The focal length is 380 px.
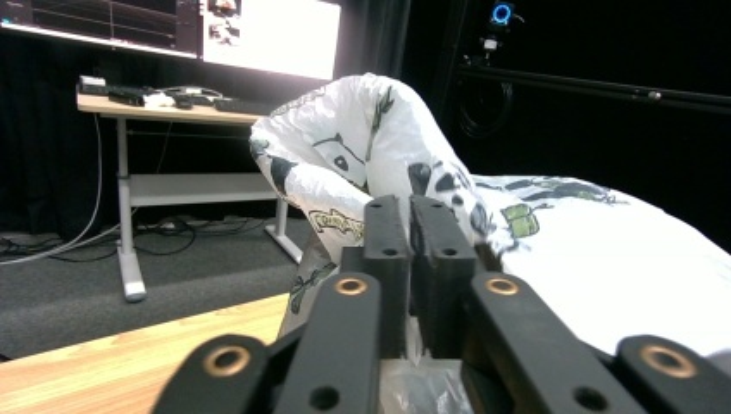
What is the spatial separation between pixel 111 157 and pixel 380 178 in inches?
73.71

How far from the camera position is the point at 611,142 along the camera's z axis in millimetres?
1049

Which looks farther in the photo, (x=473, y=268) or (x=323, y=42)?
(x=323, y=42)

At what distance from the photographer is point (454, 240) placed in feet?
0.279

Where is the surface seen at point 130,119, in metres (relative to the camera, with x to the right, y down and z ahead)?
(-0.993, -0.371, 1.562)

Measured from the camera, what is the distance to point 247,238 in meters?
1.999

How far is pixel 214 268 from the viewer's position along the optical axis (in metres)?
1.694

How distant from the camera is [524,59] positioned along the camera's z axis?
4.175ft

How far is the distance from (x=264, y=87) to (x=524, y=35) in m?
1.225

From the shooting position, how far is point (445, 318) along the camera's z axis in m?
0.081

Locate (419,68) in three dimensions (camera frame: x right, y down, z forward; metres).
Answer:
(0.203, -0.532, 1.420)

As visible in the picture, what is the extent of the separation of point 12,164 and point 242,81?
1.009m

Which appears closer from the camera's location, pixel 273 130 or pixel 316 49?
pixel 273 130

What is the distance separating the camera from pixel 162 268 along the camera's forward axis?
63.67 inches

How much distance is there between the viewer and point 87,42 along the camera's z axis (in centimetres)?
133.6

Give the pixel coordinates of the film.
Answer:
(406,380)

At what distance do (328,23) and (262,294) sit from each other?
1.240 m

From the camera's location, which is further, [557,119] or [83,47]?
[83,47]
